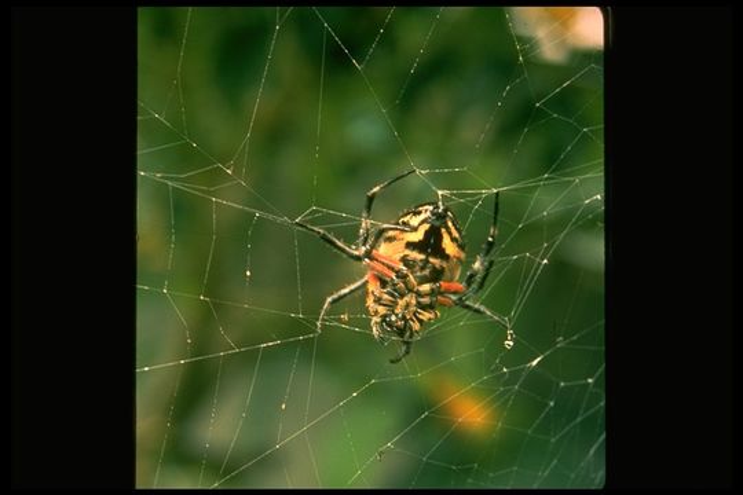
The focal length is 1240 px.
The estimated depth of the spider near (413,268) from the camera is 16.0cm.
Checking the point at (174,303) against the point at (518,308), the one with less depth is the point at (174,303).
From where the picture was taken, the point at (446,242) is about 16.0cm away.
